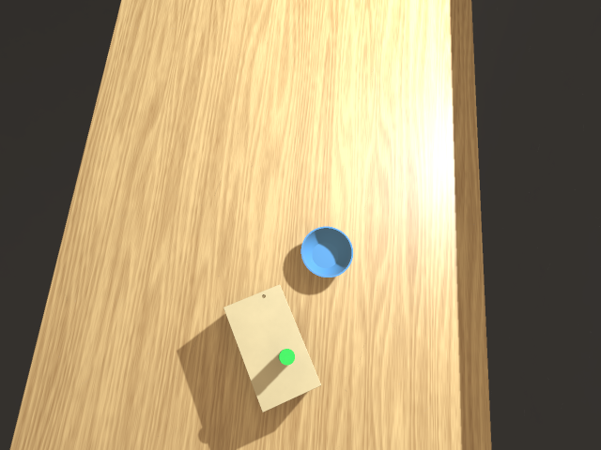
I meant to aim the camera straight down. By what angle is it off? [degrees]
17
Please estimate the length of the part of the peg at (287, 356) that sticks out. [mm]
46
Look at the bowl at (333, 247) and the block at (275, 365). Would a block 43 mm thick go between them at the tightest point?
yes
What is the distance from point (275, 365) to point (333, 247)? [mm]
255
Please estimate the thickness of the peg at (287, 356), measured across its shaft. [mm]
25
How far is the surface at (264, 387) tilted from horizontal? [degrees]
0
